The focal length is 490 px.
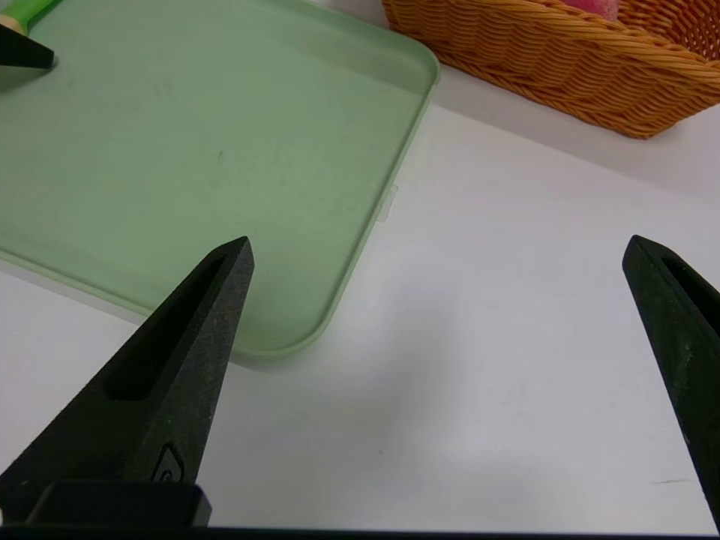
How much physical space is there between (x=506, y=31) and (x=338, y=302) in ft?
0.69

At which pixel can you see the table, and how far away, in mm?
(548, 263), 298 mm

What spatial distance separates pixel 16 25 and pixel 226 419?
0.973 feet

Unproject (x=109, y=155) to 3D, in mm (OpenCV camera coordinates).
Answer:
(-151, -69, 306)

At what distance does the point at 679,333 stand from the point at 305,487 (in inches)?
7.35

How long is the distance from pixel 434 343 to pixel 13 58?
0.30m

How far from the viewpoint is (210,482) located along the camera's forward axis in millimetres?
226

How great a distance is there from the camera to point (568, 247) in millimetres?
305

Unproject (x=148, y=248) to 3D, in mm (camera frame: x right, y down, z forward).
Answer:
(-116, -12, 279)

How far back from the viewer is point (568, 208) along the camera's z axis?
320 millimetres

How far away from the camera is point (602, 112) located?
0.35m

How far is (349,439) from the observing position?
0.24 metres

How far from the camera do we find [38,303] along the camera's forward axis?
0.26m

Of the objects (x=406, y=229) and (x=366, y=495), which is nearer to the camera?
(x=366, y=495)

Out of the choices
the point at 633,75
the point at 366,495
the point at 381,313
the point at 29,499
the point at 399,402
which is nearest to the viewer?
the point at 29,499

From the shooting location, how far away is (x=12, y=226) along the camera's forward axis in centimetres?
27.8

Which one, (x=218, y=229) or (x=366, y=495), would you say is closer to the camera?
(x=366, y=495)

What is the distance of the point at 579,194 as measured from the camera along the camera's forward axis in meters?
0.33
